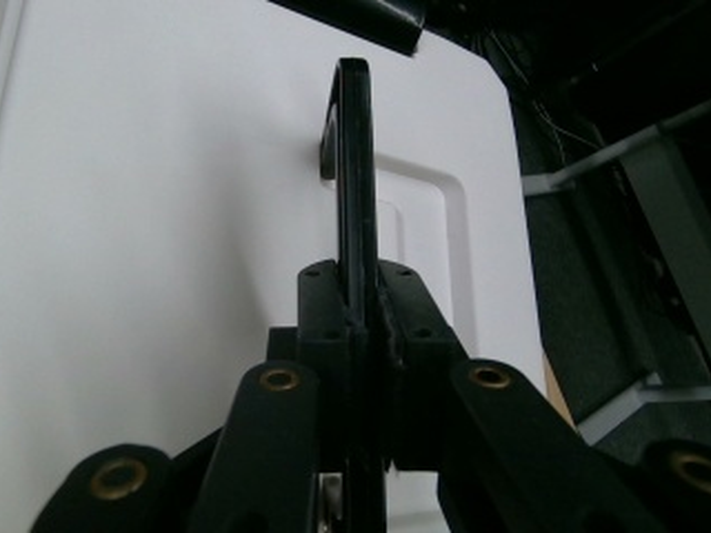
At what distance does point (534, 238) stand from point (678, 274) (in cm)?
39.8

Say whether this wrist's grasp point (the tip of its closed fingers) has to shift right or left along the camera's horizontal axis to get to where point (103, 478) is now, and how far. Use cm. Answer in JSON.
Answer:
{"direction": "left", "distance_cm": 2.8}

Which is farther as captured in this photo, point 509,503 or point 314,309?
point 314,309

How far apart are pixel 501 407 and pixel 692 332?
2183 millimetres

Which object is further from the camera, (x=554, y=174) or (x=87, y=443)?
(x=554, y=174)

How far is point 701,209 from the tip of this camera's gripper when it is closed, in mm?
1603

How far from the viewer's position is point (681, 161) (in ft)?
4.625

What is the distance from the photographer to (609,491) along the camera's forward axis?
0.174 ft

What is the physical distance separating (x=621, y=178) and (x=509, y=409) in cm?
212.7

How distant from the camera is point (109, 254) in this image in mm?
151

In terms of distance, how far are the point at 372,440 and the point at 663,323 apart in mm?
2108

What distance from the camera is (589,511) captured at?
0.165 feet

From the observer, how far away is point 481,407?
66mm

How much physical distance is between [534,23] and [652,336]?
1.223 metres

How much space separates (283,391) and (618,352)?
1.833m

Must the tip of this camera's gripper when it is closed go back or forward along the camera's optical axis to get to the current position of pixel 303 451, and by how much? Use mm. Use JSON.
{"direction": "back", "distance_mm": 56}

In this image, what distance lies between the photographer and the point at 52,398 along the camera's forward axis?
4.78 inches

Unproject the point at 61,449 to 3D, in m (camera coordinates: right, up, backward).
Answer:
(-0.076, -0.048, -0.118)

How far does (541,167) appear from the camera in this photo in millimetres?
1707

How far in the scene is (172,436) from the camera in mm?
142

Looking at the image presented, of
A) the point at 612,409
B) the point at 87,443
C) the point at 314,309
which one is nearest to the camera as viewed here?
the point at 314,309

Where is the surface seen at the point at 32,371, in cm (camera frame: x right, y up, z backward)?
(-8.5, -2.8, -12.0)

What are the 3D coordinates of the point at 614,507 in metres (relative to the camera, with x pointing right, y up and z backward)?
(0.026, -0.024, -0.051)

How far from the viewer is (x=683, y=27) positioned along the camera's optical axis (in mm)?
1538

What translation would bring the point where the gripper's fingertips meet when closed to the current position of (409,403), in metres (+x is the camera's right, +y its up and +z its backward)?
(0.010, -0.015, 0.035)

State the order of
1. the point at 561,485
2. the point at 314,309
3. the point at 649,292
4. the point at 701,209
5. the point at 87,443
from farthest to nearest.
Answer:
the point at 649,292, the point at 701,209, the point at 87,443, the point at 314,309, the point at 561,485

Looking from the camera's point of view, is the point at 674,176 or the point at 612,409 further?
the point at 612,409
